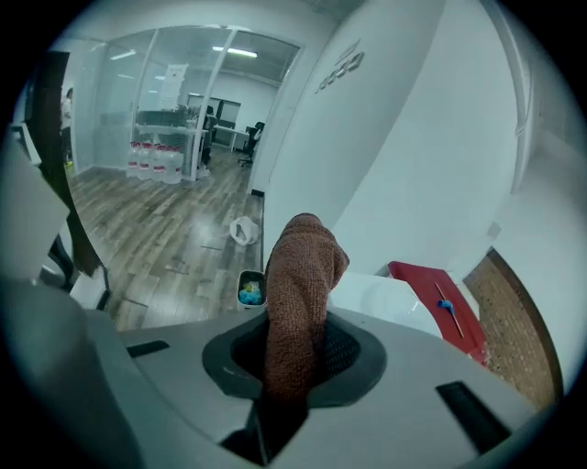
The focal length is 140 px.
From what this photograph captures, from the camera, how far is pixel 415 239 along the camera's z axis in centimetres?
46.5

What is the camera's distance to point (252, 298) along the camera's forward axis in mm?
750

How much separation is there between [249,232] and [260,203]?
0.783m

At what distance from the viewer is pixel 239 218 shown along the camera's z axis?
1407 millimetres

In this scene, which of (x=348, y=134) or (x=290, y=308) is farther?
(x=348, y=134)

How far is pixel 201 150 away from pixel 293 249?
2.856 metres

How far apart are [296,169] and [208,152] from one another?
295.7cm

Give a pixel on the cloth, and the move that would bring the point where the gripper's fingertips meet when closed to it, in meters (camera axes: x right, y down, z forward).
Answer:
(300,274), offset (0.010, -0.030, -0.028)

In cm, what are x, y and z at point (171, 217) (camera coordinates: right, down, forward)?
(-127.1, -18.5, 113.8)

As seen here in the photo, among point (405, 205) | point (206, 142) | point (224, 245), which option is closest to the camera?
point (405, 205)

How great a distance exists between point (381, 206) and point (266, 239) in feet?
3.165

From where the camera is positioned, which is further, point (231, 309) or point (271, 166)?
point (271, 166)

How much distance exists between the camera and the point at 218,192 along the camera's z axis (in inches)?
71.60

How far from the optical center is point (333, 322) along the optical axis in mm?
74

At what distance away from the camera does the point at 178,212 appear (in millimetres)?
1227

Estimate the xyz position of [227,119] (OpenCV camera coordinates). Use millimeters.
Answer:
(-2239, -3832, 3502)

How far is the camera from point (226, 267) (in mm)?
1019

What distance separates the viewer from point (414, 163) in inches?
10.12
